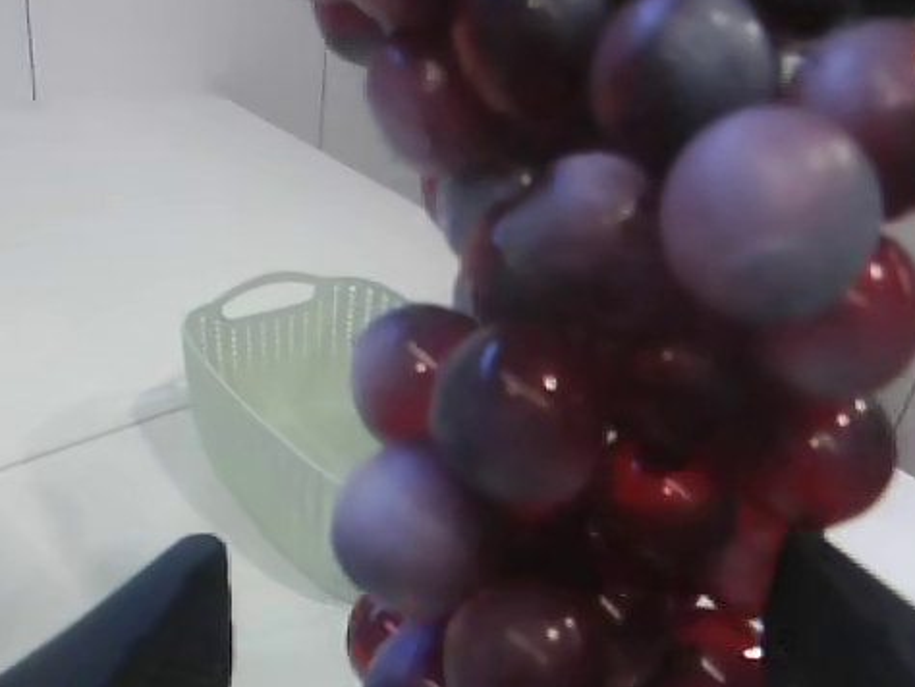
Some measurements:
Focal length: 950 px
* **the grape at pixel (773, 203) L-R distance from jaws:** right: 1.0 in
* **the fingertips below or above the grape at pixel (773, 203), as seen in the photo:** below
